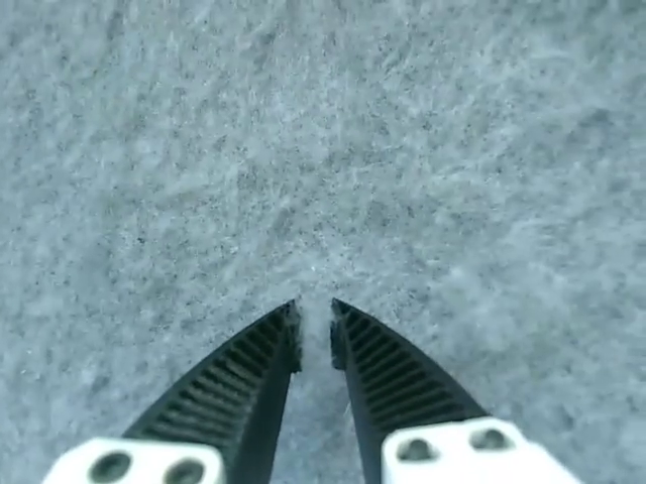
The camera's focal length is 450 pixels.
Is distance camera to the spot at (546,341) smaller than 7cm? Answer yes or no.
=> No
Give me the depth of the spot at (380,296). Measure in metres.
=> 0.131m
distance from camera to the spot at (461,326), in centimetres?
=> 12.5cm
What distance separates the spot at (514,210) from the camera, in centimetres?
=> 12.3cm
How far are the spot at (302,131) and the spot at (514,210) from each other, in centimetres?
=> 6.5cm
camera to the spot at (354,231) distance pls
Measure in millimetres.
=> 134mm
